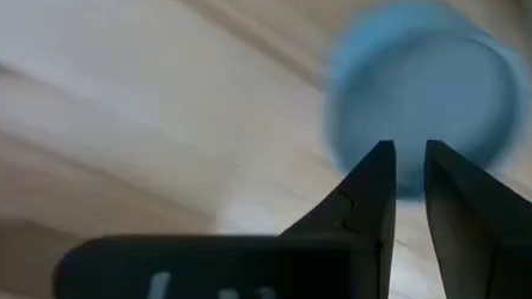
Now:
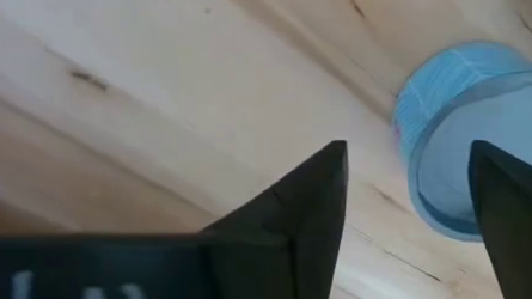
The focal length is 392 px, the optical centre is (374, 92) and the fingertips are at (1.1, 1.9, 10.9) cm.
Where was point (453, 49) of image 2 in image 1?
[373, 8]
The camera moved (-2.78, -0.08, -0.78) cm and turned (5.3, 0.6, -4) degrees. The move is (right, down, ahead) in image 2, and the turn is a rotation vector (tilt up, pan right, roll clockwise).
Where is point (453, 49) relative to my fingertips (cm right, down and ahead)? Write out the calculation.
Same point in image 1: (373, 8)
Lens distortion: small
Corrected for the turn = (373, 8) rotated by (-5.3, -0.6, 4) degrees = (373, 45)
Disparity in x = 373 - 453 = -80 px
Pixels from centre = 373 - 374 = -1 px
Depth = (focal length · move right - pixels from centre · move ahead) / disparity = (392 · (-2.78) - (-1) · (-0.78)) / (-80) = (-1089.76 - 0.78) / (-80) = -1090.54 / (-80) = 13.6 cm
Right of the camera = (x - centre x) · depth / focal length = (453 - 374) · 13.6 / 392 = 2.7 cm
Down from the camera = (y - centre y) · depth / focal length = (49 - 92) · 13.6 / 392 = -1.5 cm
Offset = (right, down, depth) - fingertips = (2.7, -1.5, 13.6) - (1.1, 1.9, 10.9) = (1.6, -3.4, 2.7) cm
Between the fingers? no
